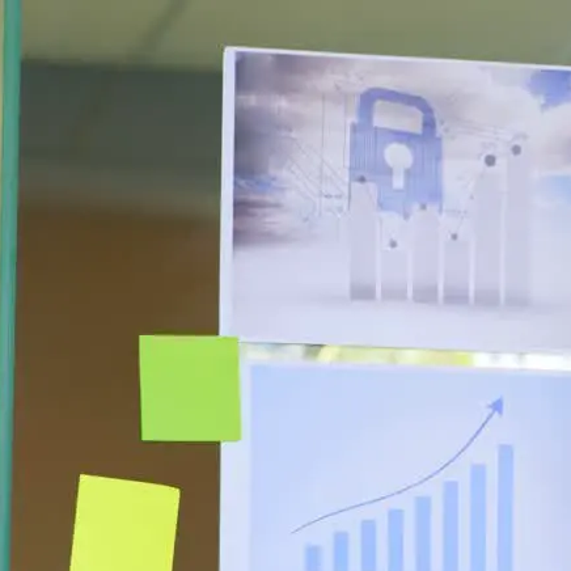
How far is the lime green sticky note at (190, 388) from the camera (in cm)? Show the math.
Edges: (190, 335), (190, 442)
True size ≈ 8.2 cm
Size in the image = 442 − 335 = 107 px
Focal length ≈ 4240 px
Depth = focal length × true size ÷ size in the image = 4240 × 8.2 ÷ 107 = 324.9 cm
